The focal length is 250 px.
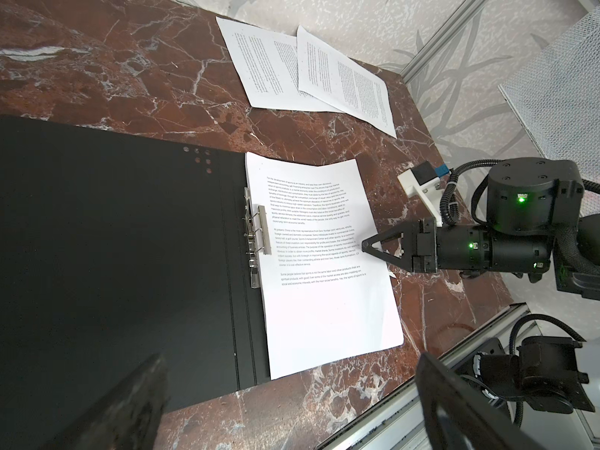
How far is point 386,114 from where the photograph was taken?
0.690m

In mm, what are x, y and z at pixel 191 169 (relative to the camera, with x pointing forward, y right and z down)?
(349, -153, -73)

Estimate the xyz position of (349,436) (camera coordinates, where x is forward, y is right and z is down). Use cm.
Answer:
(32.5, 6.2, 25.2)

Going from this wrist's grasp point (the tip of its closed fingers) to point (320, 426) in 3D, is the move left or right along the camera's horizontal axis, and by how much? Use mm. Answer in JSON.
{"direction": "right", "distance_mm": 28}

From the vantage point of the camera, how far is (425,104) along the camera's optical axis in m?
0.841

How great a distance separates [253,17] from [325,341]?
2.109 ft

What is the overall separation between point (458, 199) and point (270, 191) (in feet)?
1.908

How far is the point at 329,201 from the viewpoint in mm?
458

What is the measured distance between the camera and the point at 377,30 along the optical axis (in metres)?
0.704

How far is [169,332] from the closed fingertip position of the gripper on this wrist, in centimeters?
22.7

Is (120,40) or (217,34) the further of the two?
(217,34)

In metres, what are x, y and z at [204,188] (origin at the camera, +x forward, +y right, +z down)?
(0.349, -0.135, -0.048)

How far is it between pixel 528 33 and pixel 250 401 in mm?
939

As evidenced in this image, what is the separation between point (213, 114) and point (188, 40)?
0.152 metres

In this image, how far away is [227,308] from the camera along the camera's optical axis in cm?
30.5

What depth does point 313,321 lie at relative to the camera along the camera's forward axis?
35.4 centimetres

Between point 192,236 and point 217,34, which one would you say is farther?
point 217,34

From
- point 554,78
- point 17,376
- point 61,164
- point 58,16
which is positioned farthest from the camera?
point 554,78

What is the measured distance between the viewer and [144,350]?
0.251 metres

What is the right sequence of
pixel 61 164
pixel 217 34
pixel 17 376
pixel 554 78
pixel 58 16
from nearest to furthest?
pixel 17 376
pixel 61 164
pixel 58 16
pixel 217 34
pixel 554 78

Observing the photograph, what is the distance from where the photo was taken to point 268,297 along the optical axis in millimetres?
334

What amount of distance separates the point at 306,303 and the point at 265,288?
0.066 metres

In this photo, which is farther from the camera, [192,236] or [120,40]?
[120,40]

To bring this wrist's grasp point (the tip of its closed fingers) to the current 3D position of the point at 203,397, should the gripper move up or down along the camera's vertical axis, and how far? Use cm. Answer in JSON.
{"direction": "down", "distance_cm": 11.9}

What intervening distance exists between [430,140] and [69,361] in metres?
0.885

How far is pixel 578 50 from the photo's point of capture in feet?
1.835

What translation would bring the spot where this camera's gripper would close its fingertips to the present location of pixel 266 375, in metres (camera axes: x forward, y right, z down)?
(0.207, -0.037, 0.118)
